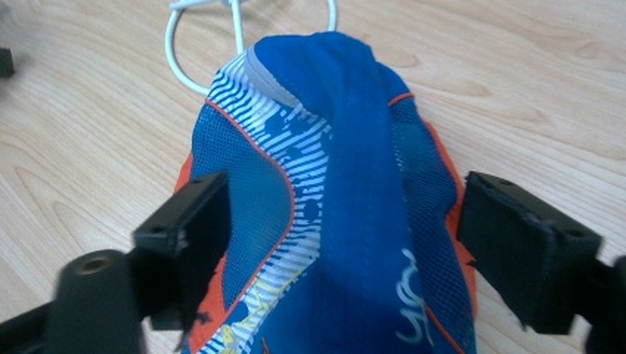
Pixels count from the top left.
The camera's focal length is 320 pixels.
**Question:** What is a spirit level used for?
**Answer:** It is used to check whether a surface is perfectly horizontal or vertical.

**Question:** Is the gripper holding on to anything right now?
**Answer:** It doesn't appear to be gripping anything, though a blue fabric item lies between its fingers.

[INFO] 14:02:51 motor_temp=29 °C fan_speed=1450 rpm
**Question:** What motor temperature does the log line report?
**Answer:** 29 °C

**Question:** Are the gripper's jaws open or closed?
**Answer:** The jaws are open, with a wide gap between them.

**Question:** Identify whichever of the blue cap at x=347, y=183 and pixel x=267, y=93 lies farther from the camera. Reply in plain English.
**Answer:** I'd go with pixel x=267, y=93.

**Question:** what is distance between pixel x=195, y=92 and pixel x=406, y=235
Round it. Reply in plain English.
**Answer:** I'd say 8 inches.

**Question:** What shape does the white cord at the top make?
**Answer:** Thin, curved loops

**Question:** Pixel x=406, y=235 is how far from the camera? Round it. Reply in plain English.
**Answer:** Depth: 4 inches.

